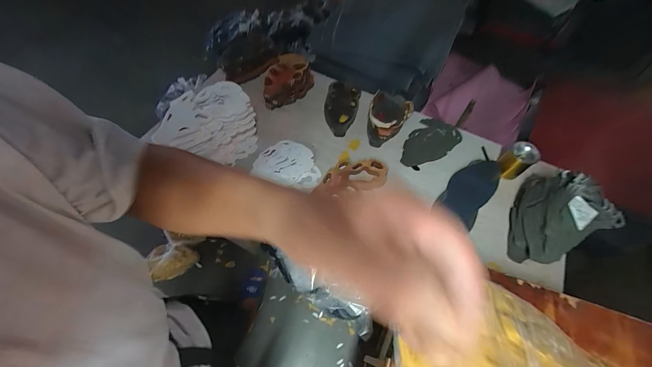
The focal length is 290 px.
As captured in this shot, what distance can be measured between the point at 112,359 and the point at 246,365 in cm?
113.4

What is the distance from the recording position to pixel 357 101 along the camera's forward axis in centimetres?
95.1

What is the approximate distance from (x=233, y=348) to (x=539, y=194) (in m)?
1.257

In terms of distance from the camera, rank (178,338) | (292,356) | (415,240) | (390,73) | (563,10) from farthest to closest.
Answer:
(563,10) > (390,73) > (292,356) > (178,338) > (415,240)

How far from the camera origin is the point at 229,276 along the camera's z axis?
4.520 ft

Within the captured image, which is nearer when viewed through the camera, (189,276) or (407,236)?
(407,236)

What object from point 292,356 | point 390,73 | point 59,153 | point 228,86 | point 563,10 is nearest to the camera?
point 59,153

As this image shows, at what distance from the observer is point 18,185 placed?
0.224 metres

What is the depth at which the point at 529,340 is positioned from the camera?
16.52 inches

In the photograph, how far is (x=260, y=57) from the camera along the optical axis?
94.5cm

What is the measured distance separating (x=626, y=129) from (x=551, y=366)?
1567 millimetres

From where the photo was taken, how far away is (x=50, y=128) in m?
0.249

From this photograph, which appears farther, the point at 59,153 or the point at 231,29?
the point at 231,29

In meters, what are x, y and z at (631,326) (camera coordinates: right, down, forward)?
(0.547, 0.258, 0.515)

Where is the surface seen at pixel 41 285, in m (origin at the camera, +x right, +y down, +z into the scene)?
(-0.219, 0.079, 0.221)

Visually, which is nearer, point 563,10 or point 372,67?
point 372,67

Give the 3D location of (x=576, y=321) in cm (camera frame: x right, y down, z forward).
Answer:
(45.6, 25.0, 52.2)

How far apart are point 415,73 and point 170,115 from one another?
1108 millimetres

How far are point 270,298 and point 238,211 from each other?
1.231 meters

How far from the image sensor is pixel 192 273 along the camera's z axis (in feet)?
4.467

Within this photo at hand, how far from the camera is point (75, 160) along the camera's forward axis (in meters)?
0.257

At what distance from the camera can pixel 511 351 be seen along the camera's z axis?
1.383 ft

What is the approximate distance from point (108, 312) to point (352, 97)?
0.856 m
